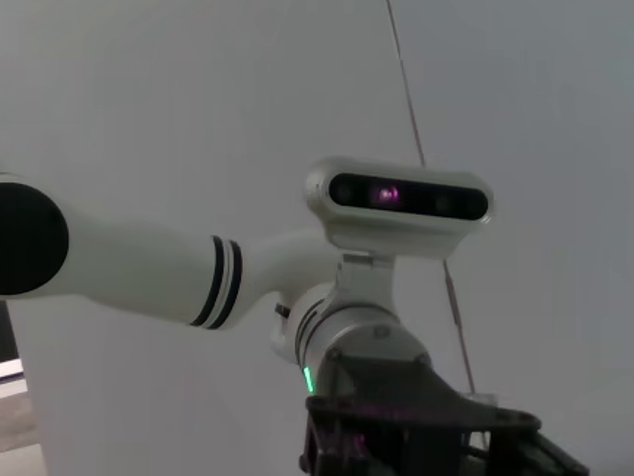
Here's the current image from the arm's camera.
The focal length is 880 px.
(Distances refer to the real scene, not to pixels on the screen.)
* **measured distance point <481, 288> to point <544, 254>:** 6.6 cm
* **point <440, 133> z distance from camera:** 81.7 cm
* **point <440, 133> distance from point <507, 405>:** 26.3 cm
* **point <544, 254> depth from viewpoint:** 82.7 cm
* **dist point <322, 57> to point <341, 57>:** 1.7 cm
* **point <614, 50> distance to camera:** 81.1 cm
